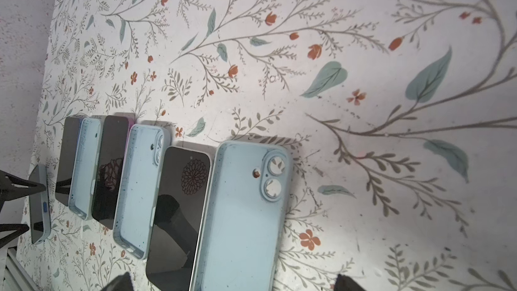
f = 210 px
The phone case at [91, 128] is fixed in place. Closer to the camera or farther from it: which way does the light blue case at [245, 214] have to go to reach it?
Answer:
farther
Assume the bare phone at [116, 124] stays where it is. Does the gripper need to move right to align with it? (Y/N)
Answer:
N
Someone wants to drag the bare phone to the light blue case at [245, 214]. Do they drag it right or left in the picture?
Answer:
right
